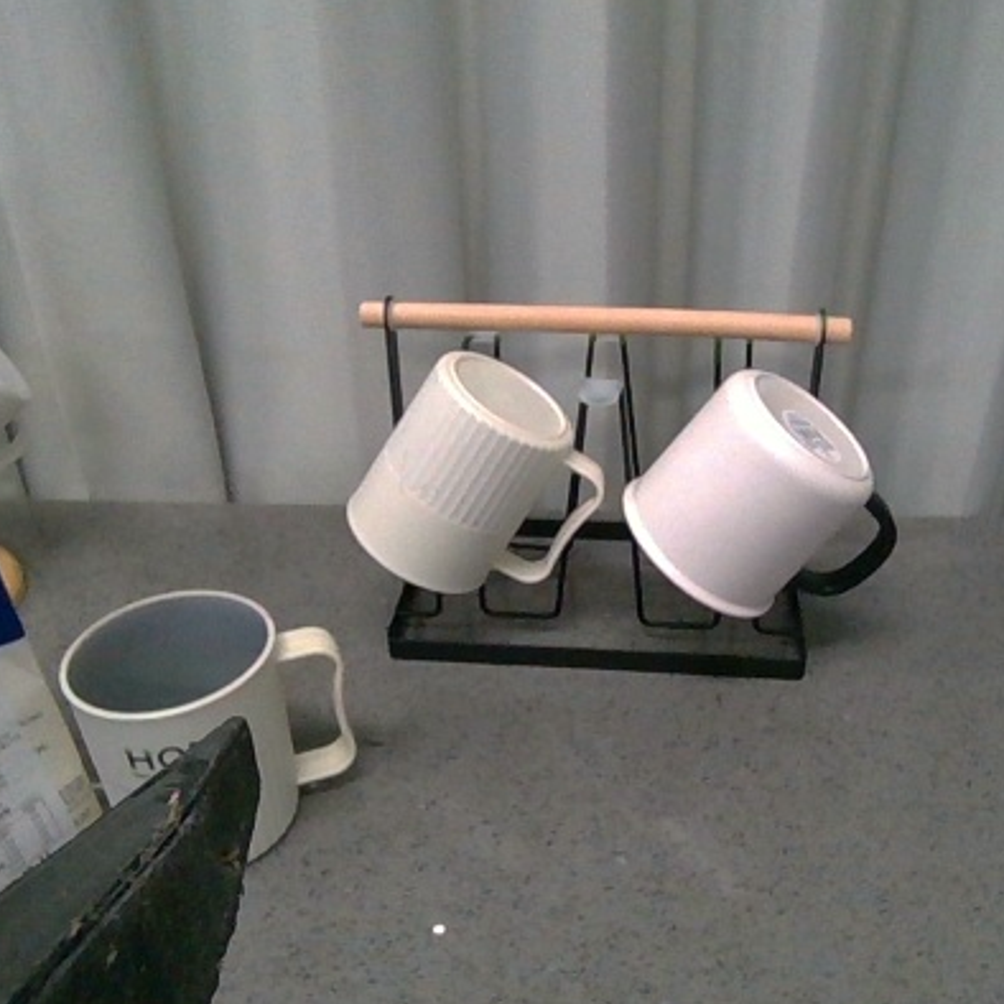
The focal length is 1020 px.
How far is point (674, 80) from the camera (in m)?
0.594
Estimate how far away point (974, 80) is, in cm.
57.6
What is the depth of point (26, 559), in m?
0.641
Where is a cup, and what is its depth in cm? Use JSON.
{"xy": [177, 663], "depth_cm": 44.7}
